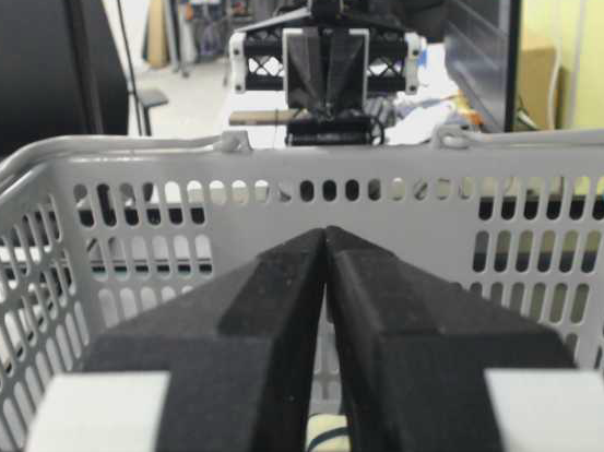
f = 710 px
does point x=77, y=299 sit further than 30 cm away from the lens Yes
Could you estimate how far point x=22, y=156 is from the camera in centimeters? 50.2 cm
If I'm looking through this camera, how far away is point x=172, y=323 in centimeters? 9.7 cm
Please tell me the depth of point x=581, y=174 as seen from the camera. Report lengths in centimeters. 48.0 cm
